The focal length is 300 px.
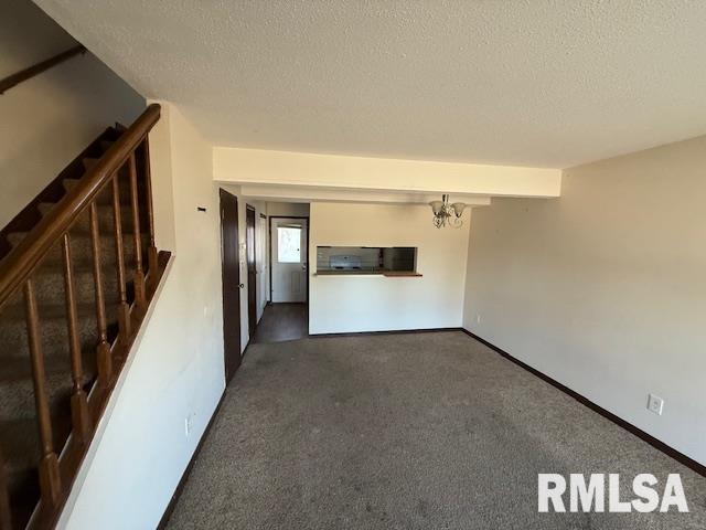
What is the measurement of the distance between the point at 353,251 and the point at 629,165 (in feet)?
12.6

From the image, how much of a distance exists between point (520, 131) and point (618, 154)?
1.20 meters

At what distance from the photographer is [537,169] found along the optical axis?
2.94m

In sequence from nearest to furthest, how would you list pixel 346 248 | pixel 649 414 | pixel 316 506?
pixel 316 506 → pixel 649 414 → pixel 346 248

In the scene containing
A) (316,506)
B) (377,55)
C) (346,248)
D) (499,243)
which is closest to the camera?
(377,55)

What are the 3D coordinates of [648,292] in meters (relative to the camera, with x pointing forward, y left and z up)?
(2.27, -2.23, -0.20)

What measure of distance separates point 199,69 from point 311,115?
0.60 meters

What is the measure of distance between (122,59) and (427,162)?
2176mm

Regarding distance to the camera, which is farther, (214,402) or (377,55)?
(214,402)

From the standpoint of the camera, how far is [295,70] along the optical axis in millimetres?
1210

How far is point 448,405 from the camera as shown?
107 inches

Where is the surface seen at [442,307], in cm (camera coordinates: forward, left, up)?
(478, -143, -67)

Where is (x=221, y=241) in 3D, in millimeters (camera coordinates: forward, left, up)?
(2619, 1147, 206)

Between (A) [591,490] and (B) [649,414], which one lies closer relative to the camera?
(A) [591,490]

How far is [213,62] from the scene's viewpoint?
1160 millimetres

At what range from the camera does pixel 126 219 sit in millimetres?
1882

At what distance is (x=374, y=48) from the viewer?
1.05 metres

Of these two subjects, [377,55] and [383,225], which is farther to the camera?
[383,225]

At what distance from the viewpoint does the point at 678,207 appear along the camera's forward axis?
6.82 feet

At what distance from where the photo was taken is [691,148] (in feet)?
6.59

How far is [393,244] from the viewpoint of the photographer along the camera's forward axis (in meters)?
4.50

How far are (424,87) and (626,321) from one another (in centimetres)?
251

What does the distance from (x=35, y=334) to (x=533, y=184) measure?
11.6ft
